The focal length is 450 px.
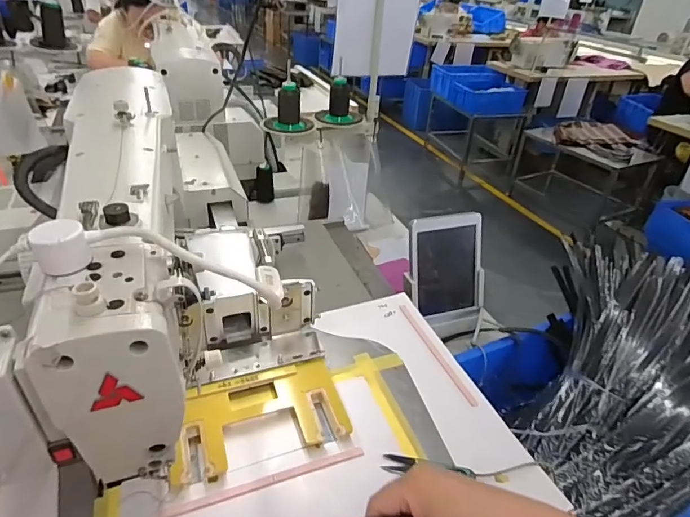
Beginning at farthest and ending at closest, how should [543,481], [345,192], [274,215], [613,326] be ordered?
[274,215], [345,192], [613,326], [543,481]

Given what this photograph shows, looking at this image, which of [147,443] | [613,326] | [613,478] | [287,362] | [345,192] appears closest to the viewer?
[147,443]

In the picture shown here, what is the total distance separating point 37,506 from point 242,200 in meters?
0.599

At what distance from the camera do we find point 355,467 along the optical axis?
51.6 cm

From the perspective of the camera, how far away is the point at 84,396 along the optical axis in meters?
0.342

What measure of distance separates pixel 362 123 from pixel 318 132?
0.122m

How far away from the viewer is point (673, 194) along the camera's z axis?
2.350 meters

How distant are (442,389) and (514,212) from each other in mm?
2356

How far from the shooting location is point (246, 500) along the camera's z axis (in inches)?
18.97

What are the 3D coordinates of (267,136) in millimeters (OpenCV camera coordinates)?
(-251, -397, 1443)

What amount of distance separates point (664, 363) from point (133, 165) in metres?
0.872

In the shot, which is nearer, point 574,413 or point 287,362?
point 287,362

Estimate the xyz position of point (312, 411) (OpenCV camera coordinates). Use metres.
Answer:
(-0.041, 0.193, 0.563)

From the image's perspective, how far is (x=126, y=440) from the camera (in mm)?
392

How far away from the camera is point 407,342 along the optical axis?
26.89 inches

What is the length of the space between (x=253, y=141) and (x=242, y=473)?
3.180ft

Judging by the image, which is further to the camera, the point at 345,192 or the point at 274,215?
the point at 274,215

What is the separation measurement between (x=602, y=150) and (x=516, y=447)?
233.0cm

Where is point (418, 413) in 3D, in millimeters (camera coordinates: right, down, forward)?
(96, 202, 580)

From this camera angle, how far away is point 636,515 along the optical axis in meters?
0.643

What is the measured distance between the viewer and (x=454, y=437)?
55.5 cm

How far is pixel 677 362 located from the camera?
0.740 metres

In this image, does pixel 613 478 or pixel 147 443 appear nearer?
pixel 147 443
